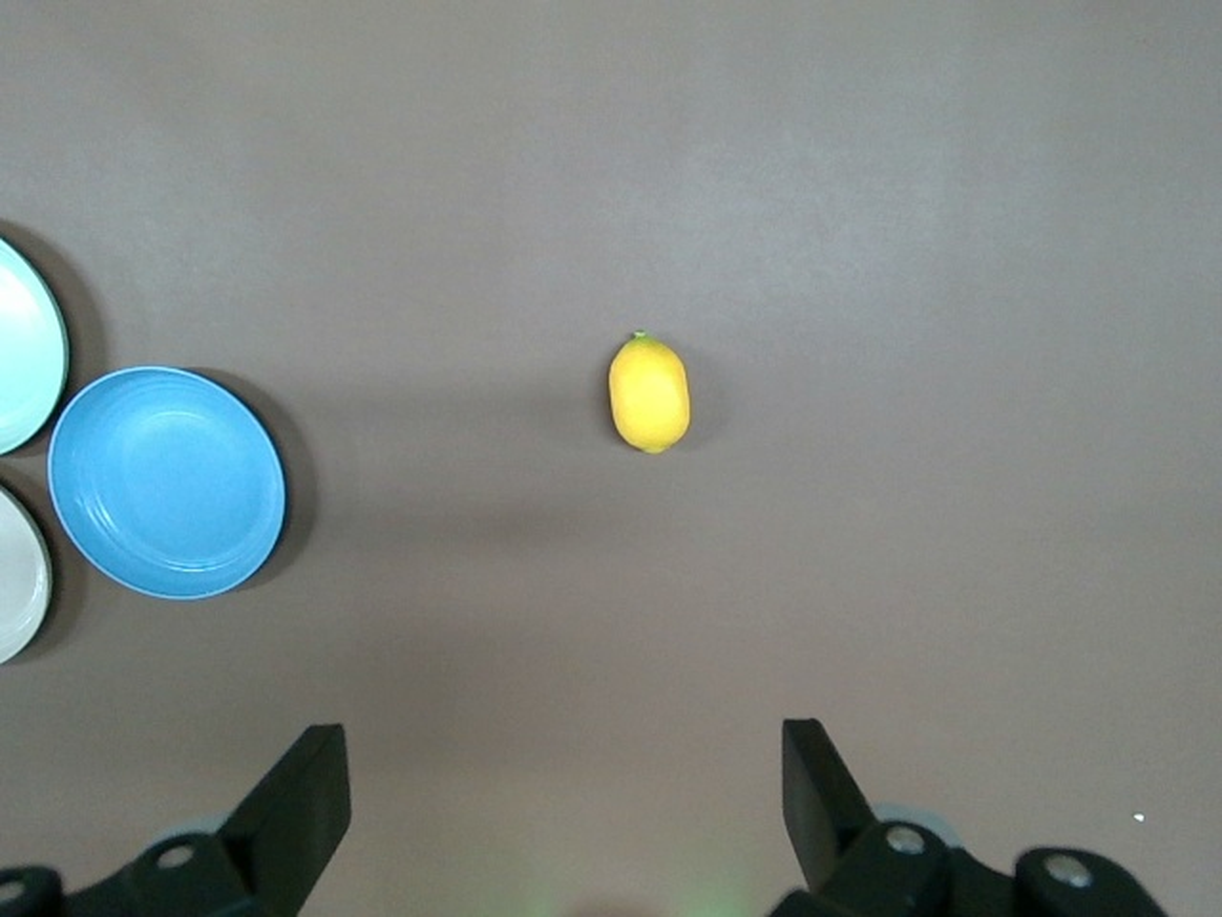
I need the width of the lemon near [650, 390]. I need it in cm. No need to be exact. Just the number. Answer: 6
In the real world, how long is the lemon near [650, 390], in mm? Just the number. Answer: 93
